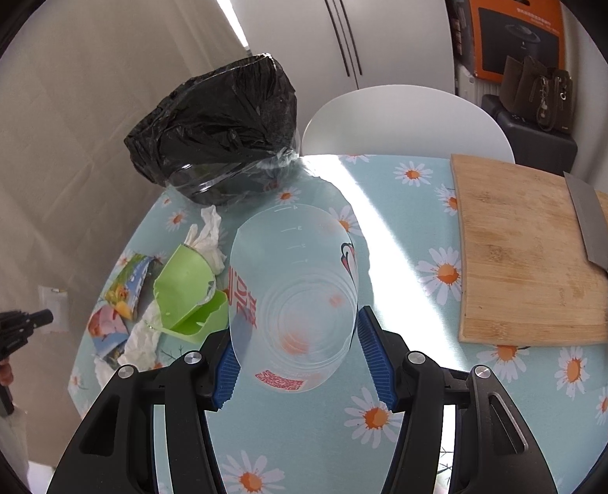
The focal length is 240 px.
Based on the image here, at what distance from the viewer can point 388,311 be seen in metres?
0.20

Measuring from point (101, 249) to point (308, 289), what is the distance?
0.72 m

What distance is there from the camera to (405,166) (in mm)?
305

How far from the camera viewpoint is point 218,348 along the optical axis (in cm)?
8.3

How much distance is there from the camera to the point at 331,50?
0.85 meters

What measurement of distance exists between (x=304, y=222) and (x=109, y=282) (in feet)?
1.58

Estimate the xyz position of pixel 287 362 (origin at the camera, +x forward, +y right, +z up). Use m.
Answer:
(0.093, -0.007, -0.049)

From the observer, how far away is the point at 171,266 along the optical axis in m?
0.24

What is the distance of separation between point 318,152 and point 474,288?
340 millimetres

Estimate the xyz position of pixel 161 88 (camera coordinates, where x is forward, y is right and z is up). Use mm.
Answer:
(586, -492, 553)

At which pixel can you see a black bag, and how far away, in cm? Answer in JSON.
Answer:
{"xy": [216, 124], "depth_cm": 20.7}

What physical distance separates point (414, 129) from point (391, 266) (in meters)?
0.26

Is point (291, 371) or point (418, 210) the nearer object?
point (291, 371)

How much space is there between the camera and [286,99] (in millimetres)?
257

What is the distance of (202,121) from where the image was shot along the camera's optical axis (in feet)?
0.66

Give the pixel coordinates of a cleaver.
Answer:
(591, 223)

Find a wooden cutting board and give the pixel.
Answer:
[527,258]

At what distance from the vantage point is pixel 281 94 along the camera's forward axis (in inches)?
9.83

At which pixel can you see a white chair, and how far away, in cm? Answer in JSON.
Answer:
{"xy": [400, 117], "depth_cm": 34.8}

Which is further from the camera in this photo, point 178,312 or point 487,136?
point 487,136

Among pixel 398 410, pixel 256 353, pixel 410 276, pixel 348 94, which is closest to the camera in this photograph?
pixel 398 410
